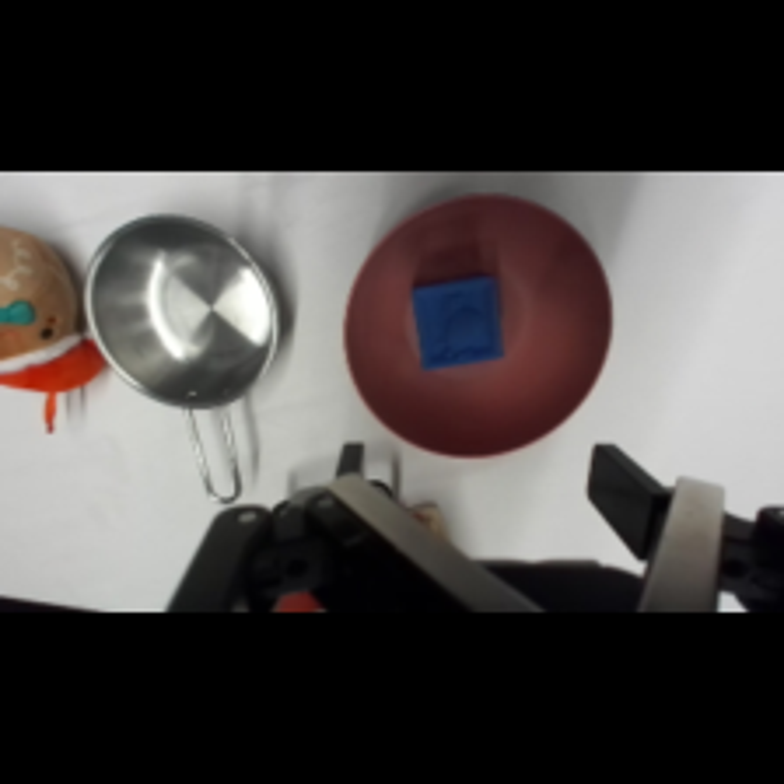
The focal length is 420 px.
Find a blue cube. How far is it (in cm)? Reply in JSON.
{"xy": [456, 323], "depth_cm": 29.7}
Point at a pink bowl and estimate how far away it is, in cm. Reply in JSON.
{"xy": [551, 376], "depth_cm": 31.4}
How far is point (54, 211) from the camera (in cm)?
31.2
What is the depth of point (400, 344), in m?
0.329
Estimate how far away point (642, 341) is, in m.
0.334
